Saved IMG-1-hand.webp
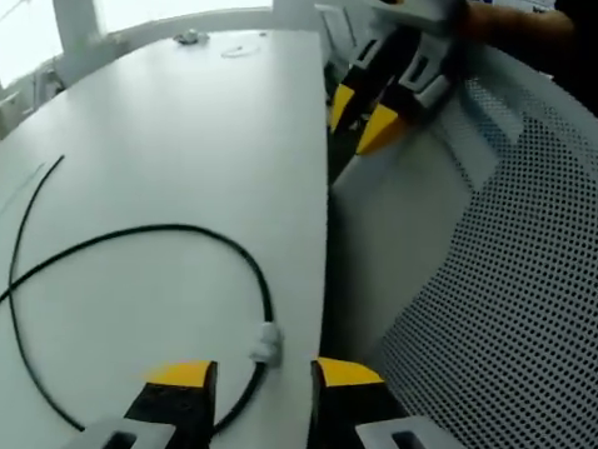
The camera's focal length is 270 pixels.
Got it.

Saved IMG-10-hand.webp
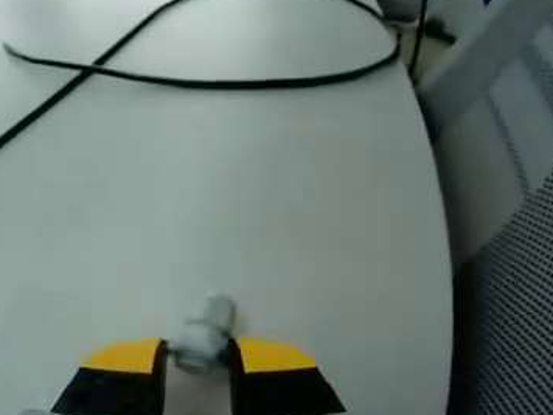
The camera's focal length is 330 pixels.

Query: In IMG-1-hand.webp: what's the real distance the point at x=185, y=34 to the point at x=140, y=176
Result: 126.0 cm
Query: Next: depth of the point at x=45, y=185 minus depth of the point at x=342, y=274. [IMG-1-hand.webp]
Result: 4.4 cm
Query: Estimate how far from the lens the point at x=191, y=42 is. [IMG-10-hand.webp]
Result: 25.2 cm
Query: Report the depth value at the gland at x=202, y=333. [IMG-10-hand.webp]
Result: 11.0 cm
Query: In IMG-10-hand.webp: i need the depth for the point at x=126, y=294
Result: 13.4 cm
